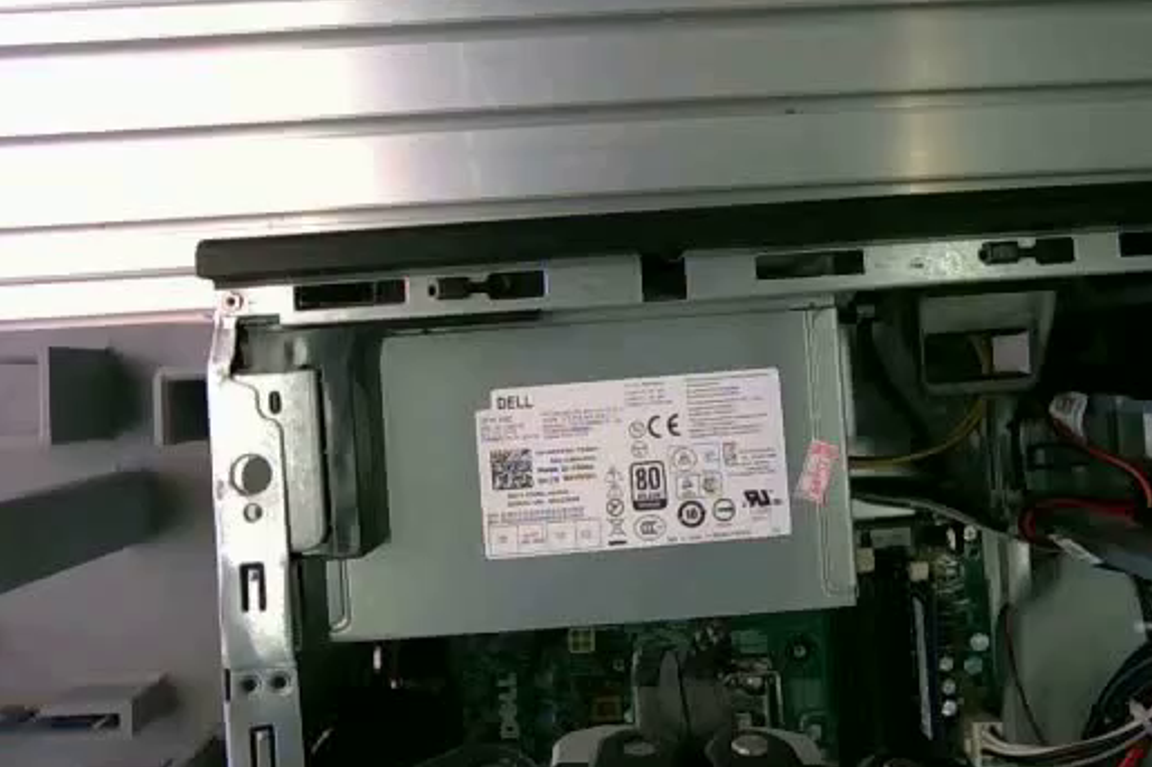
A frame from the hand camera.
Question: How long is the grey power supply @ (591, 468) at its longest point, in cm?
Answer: 11.2 cm

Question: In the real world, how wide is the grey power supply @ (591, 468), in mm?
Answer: 77 mm

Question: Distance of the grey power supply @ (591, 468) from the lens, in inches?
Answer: 8.8 in

